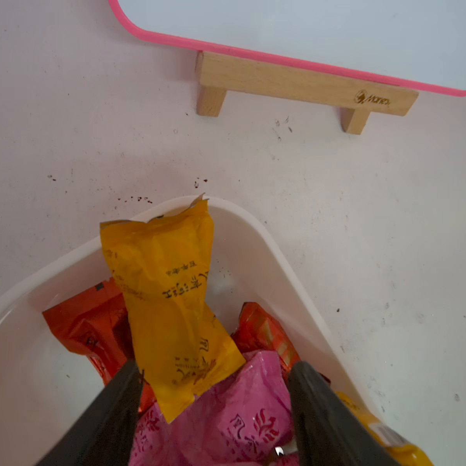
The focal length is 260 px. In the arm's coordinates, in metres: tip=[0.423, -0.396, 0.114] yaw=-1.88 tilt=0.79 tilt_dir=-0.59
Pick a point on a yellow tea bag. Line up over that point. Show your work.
Yellow tea bag: pixel (167, 307)
Where the gripper would land: (194, 359)
Error right in the picture ≈ -0.015 m
Error up in the picture ≈ 0.024 m
Picture right, in the arm's axes = (cos(yaw), sin(yaw)) = (cos(-1.88), sin(-1.88)) = (-0.304, -0.953)
Picture up, in the arm's axes = (-sin(yaw), cos(yaw)) = (0.953, -0.304)
Move = error right · picture right + error up · picture up = -0.015 · (-0.304, -0.953) + 0.024 · (0.953, -0.304) = (0.027, 0.007) m
New position = tip + move = (0.423, -0.396) + (0.027, 0.007) = (0.450, -0.389) m
Distance to move = √(0.027² + 0.007²) = 0.028 m
Already lined up (within 0.02 m)? 0.028 ≥ 0.02, so no
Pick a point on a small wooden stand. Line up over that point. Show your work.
Small wooden stand: pixel (305, 86)
Where the gripper would land: (194, 359)
Error right in the picture ≈ 0.083 m
Error up in the picture ≈ 0.177 m
Picture right, in the arm's axes = (cos(yaw), sin(yaw)) = (cos(-1.88), sin(-1.88)) = (-0.304, -0.953)
Picture up, in the arm's axes = (-sin(yaw), cos(yaw)) = (0.953, -0.304)
Move = error right · picture right + error up · picture up = 0.083 · (-0.304, -0.953) + 0.177 · (0.953, -0.304) = (0.143, -0.133) m
New position = tip + move = (0.423, -0.396) + (0.143, -0.133) = (0.566, -0.529) m
Distance to move = √(0.143² + (-0.133)²) = 0.195 m
Already lined up (within 0.02 m)? 0.195 ≥ 0.02, so no
